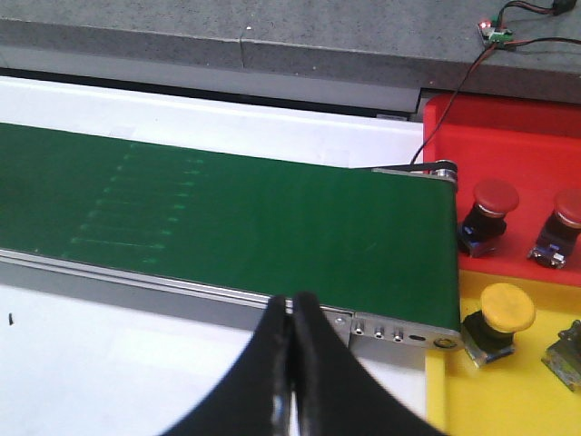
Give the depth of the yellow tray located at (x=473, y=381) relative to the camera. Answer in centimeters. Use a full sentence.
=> The image puts the yellow tray located at (x=473, y=381) at a depth of 36.5 centimeters.
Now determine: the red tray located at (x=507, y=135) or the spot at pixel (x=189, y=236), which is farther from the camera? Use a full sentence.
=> Between the spot at pixel (x=189, y=236) and the red tray located at (x=507, y=135), the one that lies farther from the camera is the red tray located at (x=507, y=135).
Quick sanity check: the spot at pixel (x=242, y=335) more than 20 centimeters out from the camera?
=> Yes.
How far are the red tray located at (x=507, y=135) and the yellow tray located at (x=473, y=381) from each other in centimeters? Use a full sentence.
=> The red tray located at (x=507, y=135) and the yellow tray located at (x=473, y=381) sit about 31.8 centimeters from each other.
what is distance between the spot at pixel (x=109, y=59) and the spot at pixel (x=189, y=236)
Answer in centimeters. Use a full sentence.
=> The 3D distance between the spot at pixel (x=109, y=59) and the spot at pixel (x=189, y=236) comes to 35.4 centimeters.
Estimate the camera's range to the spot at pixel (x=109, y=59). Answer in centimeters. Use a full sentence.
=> From the lens, the spot at pixel (x=109, y=59) is about 60.7 centimeters away.
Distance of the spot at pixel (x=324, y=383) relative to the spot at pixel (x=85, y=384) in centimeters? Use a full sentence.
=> Measured in 3D, the distance from the spot at pixel (x=85, y=384) to the spot at pixel (x=324, y=383) is 36.7 centimeters.
